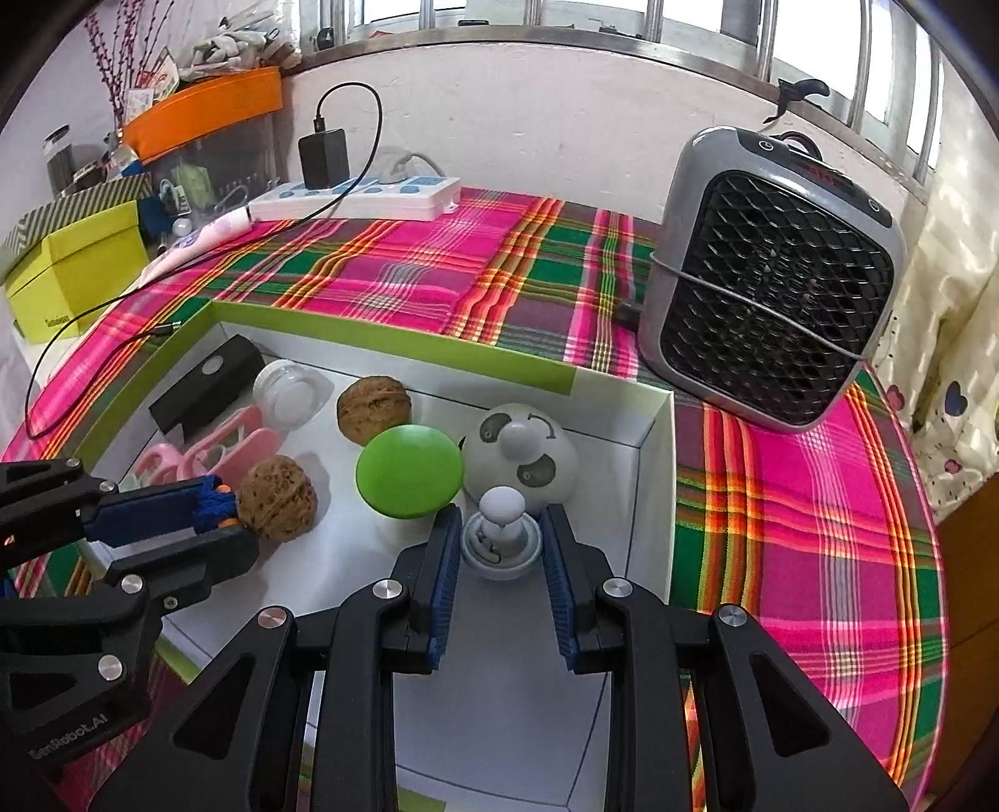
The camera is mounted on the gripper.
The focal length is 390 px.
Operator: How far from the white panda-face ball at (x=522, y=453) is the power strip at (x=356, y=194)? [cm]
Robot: 32.8 centimetres
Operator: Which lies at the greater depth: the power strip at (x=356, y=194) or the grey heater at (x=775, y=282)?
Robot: The power strip
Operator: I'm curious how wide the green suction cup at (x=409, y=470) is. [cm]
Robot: 3.4 centimetres
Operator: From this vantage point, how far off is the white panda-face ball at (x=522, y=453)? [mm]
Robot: 128 millimetres
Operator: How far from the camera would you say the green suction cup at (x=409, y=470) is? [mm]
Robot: 111 millimetres
